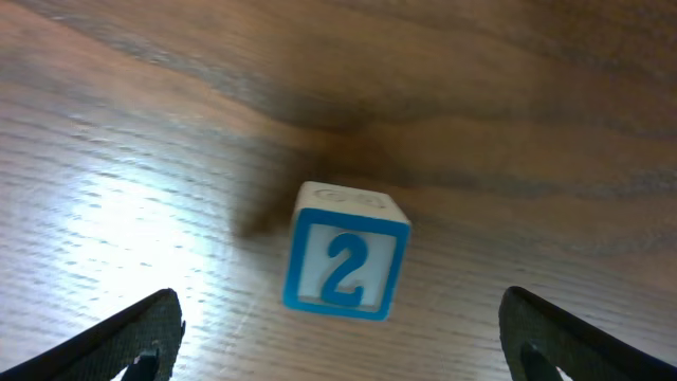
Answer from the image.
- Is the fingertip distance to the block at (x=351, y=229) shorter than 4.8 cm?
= Yes
